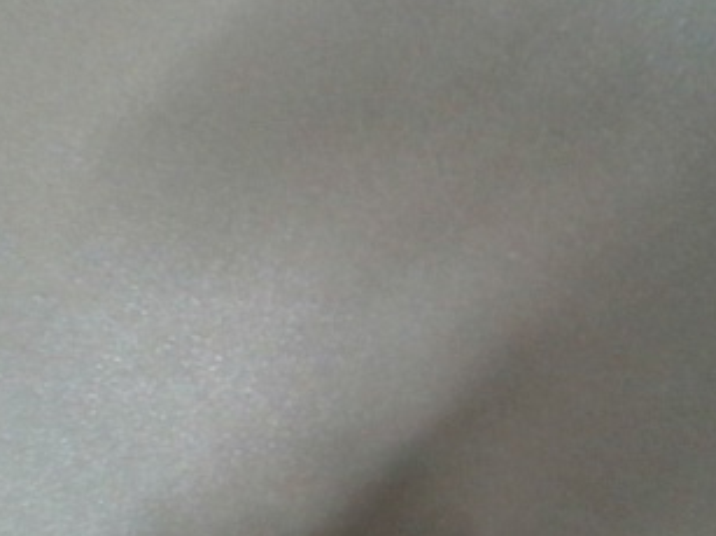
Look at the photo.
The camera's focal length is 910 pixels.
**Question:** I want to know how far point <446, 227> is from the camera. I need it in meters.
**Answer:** 0.148

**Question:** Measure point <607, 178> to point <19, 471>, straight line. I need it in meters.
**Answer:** 0.110

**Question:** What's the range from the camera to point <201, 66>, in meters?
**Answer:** 0.150

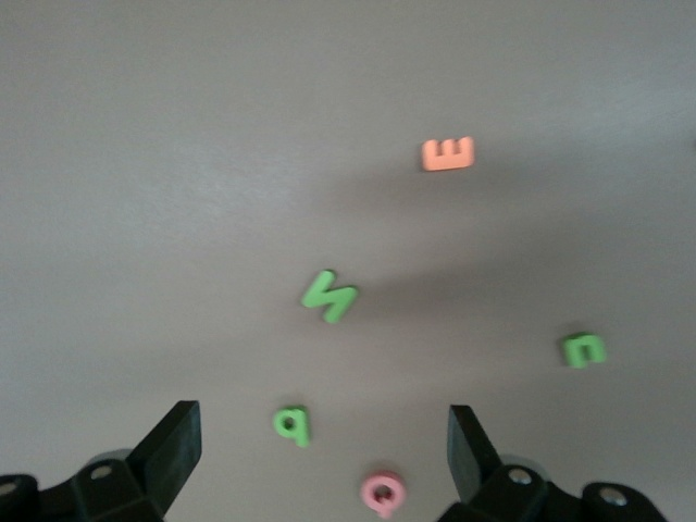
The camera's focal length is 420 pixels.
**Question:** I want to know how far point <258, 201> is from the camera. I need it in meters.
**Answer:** 0.304

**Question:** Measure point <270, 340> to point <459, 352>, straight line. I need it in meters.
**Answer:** 0.146

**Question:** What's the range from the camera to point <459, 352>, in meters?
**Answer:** 0.324

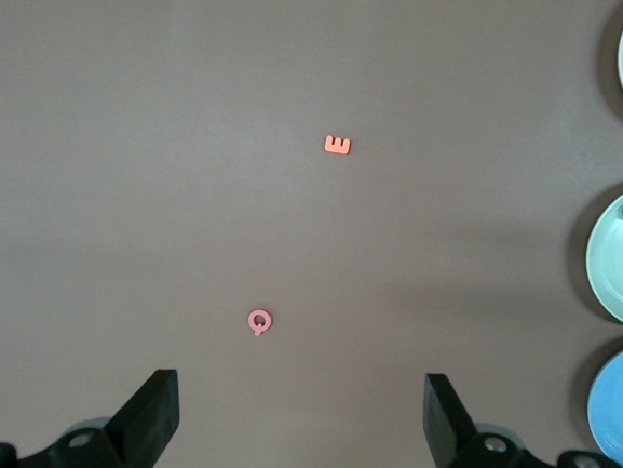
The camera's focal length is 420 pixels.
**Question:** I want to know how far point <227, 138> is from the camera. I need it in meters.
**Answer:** 0.583

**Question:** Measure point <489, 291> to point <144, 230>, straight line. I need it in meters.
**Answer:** 0.495

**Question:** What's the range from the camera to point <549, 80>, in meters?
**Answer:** 0.518

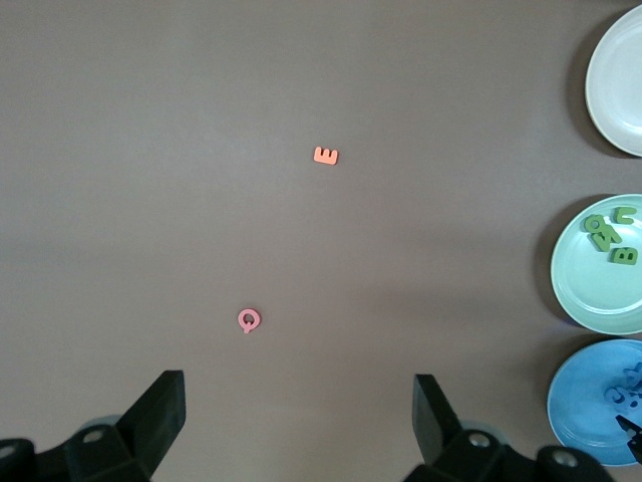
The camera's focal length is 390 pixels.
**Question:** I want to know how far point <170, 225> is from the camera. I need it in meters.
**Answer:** 0.585

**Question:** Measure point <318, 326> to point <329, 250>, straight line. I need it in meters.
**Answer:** 0.119

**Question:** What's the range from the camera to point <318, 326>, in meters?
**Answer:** 0.594

